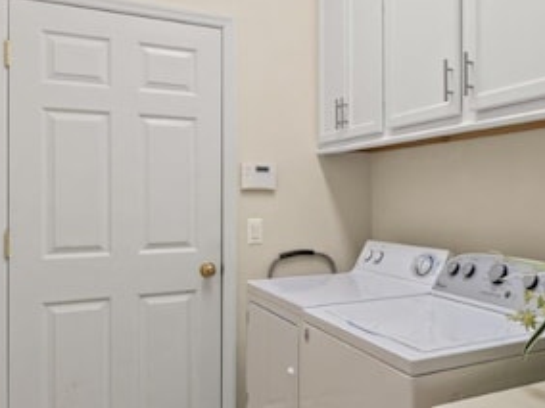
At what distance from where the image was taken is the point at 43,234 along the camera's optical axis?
2.52 metres

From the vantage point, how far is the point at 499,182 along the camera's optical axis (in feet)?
6.50

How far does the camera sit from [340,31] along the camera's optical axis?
2.59 meters

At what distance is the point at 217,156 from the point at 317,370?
4.24 feet

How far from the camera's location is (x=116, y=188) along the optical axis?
258cm

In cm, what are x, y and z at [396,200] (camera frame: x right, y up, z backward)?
(60, 2, -271)

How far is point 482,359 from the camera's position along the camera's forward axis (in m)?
1.29

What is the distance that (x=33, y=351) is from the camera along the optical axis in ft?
8.26

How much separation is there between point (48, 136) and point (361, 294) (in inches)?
54.6

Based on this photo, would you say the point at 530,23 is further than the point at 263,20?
No

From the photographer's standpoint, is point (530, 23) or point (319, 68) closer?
point (530, 23)

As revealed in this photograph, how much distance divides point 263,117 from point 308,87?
281mm

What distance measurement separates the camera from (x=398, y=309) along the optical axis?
178 centimetres

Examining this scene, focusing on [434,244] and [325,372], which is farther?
[434,244]

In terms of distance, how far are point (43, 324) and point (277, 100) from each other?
1.36m

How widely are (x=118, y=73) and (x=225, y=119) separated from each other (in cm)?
47

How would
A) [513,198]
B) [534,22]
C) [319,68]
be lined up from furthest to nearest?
[319,68] > [513,198] > [534,22]

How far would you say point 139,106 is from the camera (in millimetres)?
2606

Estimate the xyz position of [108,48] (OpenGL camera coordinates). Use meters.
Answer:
(-0.64, 0.64, -2.57)

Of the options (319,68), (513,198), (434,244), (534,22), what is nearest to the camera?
(534,22)

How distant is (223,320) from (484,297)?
52.2 inches

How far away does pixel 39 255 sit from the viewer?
2.51m

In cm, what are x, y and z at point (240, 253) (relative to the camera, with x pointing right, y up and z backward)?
(-12, -23, -277)
